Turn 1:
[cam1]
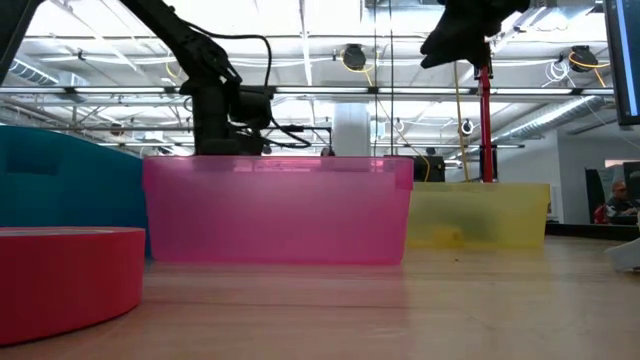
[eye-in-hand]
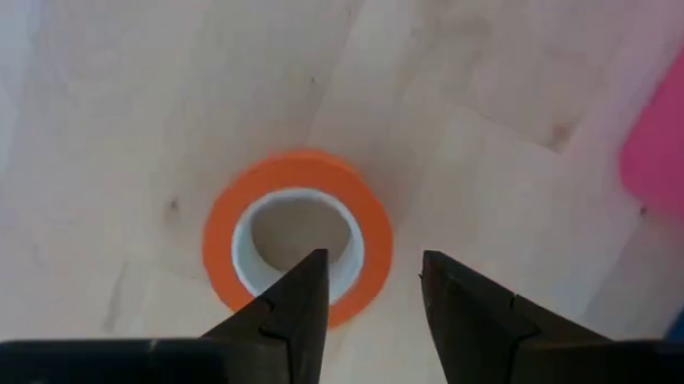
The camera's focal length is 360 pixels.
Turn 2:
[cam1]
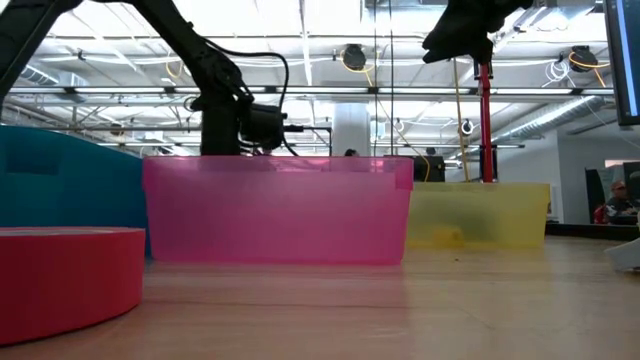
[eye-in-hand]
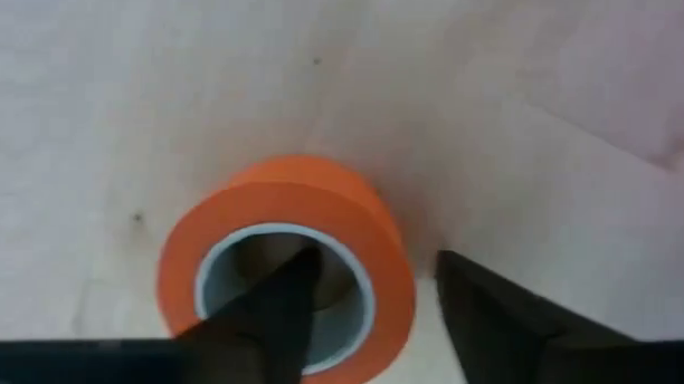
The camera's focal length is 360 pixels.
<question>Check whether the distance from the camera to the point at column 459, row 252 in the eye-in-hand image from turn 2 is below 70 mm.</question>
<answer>No.</answer>
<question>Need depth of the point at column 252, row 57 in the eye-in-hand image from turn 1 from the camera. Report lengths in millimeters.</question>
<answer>127 mm.</answer>
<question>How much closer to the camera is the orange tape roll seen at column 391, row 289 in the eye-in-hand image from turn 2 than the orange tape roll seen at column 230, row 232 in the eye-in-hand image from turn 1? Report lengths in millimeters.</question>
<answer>43 mm.</answer>
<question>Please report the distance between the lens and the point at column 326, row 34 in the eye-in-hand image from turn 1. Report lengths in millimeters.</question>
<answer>127 mm.</answer>
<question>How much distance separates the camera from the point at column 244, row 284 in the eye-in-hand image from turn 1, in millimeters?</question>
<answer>122 mm.</answer>
